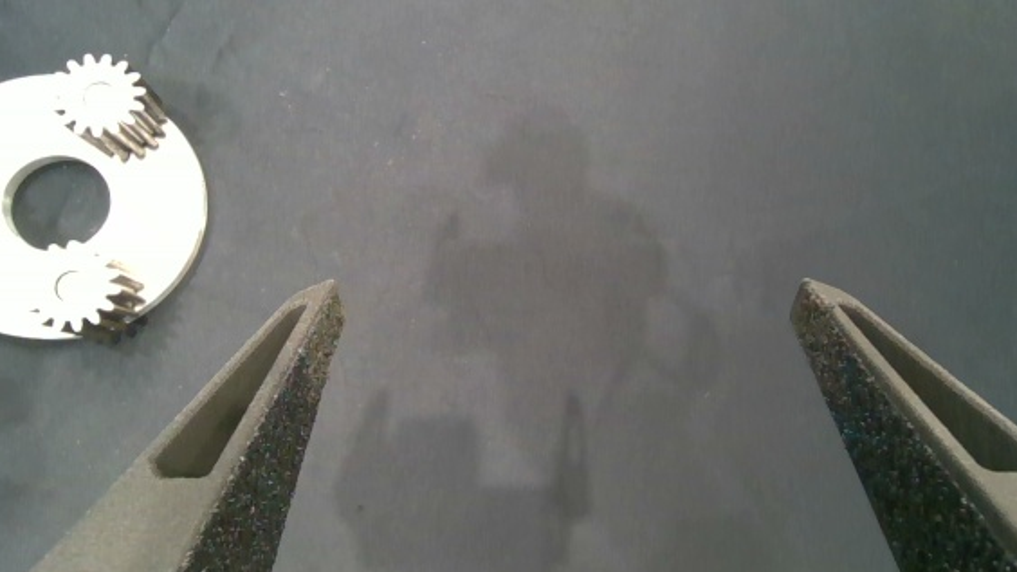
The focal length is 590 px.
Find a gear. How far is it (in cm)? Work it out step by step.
Position in the image: (110, 109)
Edges: (78, 135), (142, 79)
Apparent size = sqrt((142 - 78)^2 + (135 - 79)^2) = 85 px
True size: about 4.1 cm
Depth = focal length * true size / apparent size = 590 * 4.1 / 85 = 28.5 cm
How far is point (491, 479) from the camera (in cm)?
31.3
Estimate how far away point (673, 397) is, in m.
0.333
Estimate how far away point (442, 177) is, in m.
0.331
